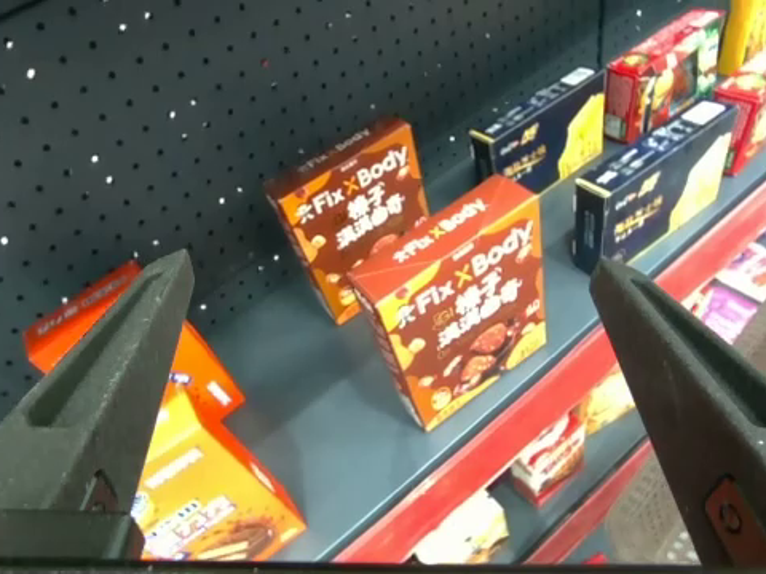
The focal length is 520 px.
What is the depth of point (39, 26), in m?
0.388
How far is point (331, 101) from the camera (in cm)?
55.6
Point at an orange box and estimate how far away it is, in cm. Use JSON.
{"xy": [198, 373], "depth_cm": 48.7}
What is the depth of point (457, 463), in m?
0.436
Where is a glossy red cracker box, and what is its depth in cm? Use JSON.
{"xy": [450, 287], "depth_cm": 36.1}
